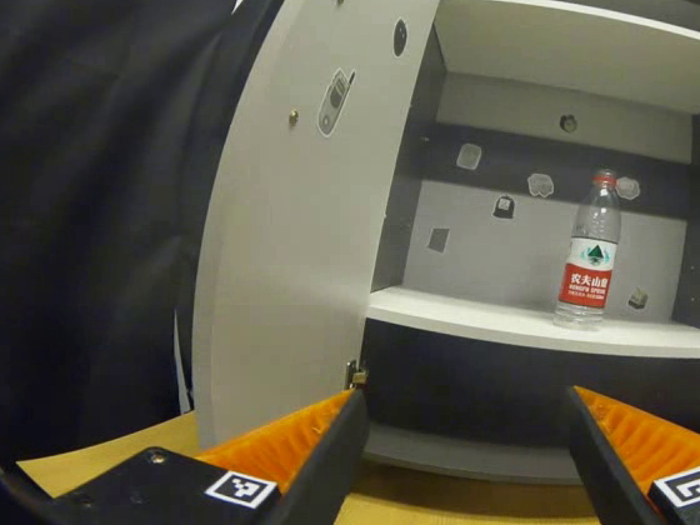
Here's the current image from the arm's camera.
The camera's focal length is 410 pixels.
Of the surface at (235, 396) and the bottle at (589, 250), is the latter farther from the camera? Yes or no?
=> yes
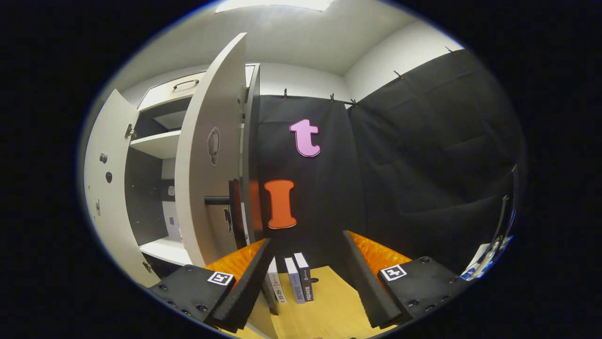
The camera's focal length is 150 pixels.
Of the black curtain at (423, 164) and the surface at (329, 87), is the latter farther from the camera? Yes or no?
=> yes
